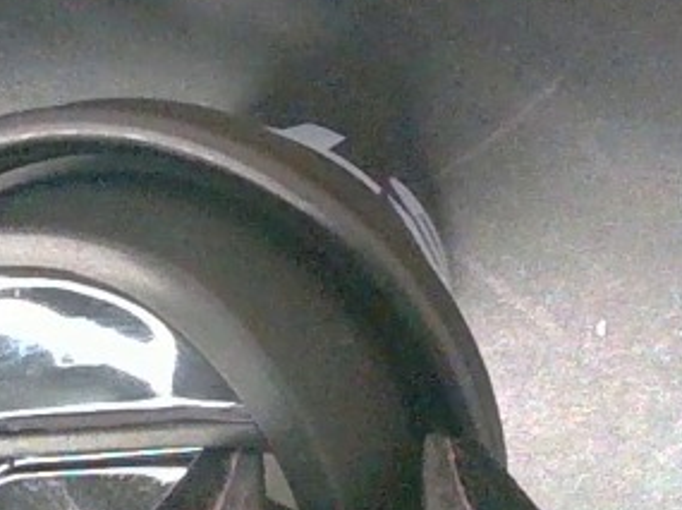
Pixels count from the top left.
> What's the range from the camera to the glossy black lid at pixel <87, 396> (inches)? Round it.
Around 4 in.
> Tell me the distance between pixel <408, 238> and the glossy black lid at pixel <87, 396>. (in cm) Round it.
Around 4 cm.
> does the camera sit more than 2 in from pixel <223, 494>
Yes.
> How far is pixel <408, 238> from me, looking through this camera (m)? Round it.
Around 0.11 m.
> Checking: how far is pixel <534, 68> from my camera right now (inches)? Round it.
Around 7 in.
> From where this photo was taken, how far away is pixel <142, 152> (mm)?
Around 99 mm.
